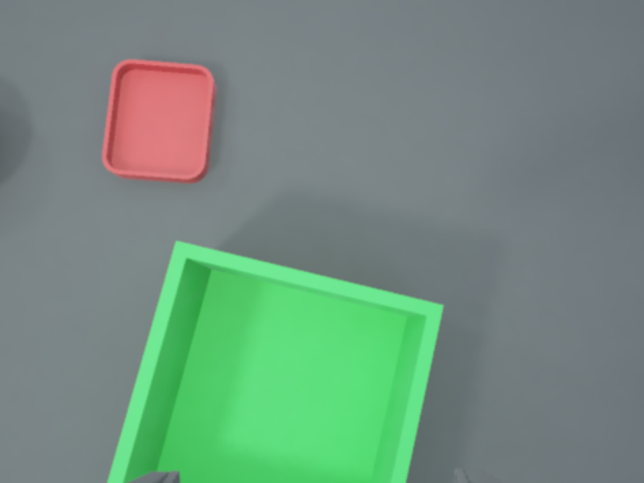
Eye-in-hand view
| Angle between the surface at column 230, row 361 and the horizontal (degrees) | 0 degrees |
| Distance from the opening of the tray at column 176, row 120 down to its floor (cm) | 0.8 centimeters |
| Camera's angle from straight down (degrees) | 9 degrees |
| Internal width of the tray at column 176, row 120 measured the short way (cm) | 5.6 centimeters |
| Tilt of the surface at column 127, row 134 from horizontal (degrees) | 0 degrees |
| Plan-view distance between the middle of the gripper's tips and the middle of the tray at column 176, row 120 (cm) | 19.0 centimeters |
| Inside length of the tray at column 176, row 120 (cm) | 6.7 centimeters |
